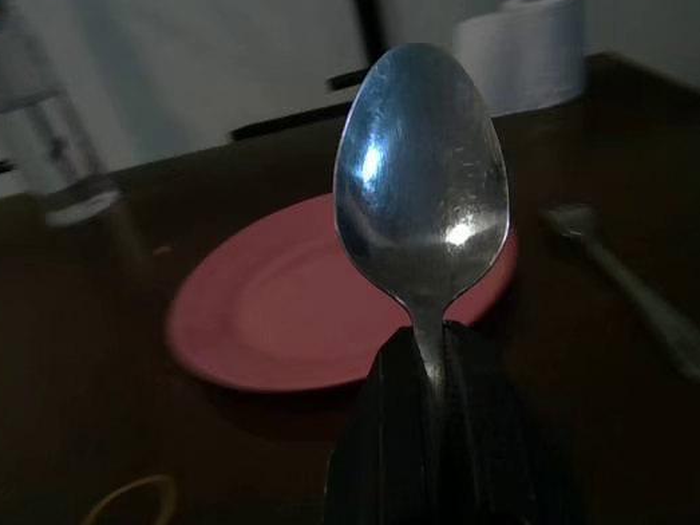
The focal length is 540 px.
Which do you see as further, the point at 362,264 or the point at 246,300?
the point at 246,300

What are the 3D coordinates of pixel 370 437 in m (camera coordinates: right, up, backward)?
(0.003, -0.024, -0.075)

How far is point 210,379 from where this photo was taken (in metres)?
0.254

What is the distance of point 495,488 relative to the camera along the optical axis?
6.6cm

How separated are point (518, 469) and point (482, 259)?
2.26 inches

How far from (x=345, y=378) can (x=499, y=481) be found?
0.164 metres

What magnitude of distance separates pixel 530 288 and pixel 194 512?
18.4 cm

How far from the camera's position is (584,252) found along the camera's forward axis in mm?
288

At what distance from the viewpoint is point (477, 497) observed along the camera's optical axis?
2.62 inches

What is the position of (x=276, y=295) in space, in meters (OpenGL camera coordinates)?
(-0.043, -0.019, -0.318)

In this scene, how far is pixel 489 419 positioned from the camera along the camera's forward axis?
7.4 centimetres

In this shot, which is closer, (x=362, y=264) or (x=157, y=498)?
(x=362, y=264)

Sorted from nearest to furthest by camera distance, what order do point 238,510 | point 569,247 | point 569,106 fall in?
point 238,510 → point 569,247 → point 569,106

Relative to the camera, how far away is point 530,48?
48.8 cm

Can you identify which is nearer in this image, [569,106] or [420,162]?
[420,162]

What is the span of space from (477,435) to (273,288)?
0.260 m

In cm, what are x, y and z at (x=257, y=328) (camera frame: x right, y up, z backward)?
(-5.0, -3.6, -29.5)

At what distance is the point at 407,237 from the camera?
120mm

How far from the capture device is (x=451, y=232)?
119 millimetres

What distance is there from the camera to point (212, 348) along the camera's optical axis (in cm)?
28.0

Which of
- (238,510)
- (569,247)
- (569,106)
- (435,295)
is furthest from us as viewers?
(569,106)

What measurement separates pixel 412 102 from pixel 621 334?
0.529ft

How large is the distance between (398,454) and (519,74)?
1.622 ft
